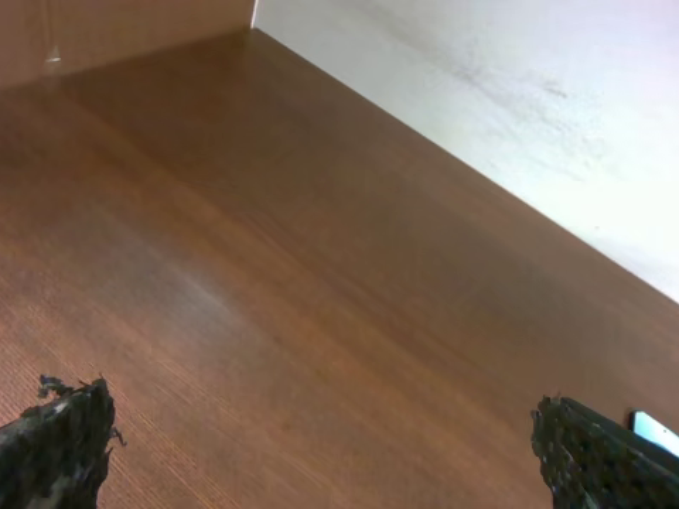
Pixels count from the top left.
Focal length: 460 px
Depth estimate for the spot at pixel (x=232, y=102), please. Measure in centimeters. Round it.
Maybe 67 centimeters.

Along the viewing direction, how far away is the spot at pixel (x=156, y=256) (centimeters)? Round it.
Roughly 45 centimeters.

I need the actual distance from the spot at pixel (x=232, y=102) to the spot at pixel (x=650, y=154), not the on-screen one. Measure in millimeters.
roughly 602 millimeters

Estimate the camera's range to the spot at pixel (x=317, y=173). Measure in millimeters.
It's about 629 millimeters away.

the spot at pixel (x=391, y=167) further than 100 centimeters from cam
no

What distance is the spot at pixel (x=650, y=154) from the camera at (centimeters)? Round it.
It's 65 centimeters away.

